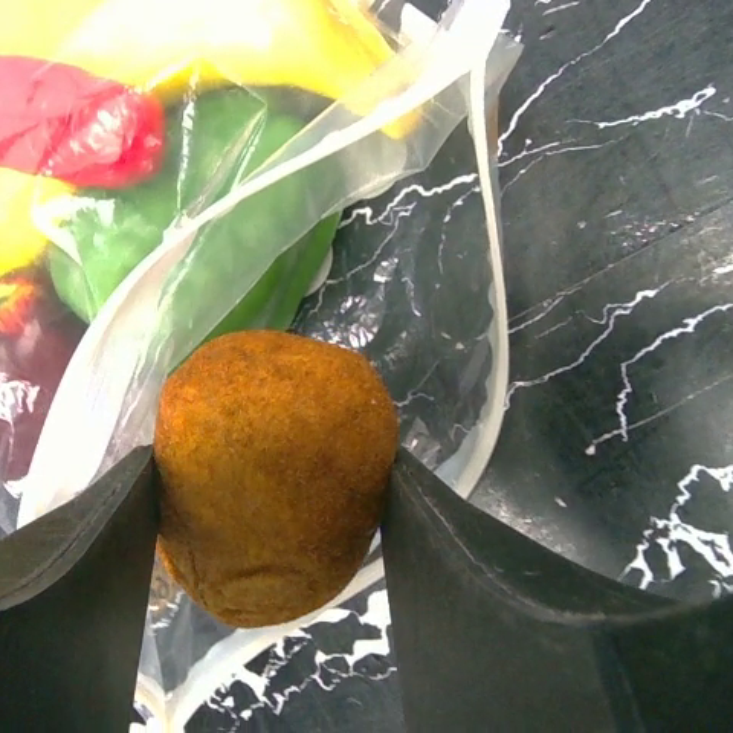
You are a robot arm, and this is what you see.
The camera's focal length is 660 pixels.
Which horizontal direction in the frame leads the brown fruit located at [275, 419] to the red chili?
Left

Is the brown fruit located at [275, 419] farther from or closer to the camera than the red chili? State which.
Closer

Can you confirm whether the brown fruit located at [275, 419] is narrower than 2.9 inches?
Yes

